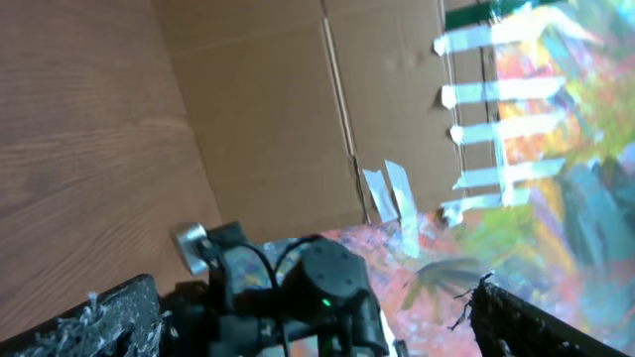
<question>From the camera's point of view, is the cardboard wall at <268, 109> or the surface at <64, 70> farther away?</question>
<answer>the cardboard wall at <268, 109></answer>
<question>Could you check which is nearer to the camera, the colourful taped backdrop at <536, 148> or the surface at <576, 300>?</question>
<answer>the colourful taped backdrop at <536, 148></answer>
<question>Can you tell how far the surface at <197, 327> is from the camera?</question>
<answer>10.1 inches</answer>
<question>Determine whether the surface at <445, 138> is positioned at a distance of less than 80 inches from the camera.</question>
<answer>yes</answer>
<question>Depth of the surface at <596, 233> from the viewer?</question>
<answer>38.8 inches</answer>
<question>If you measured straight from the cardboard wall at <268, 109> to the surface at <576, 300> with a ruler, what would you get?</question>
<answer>46.2 inches</answer>
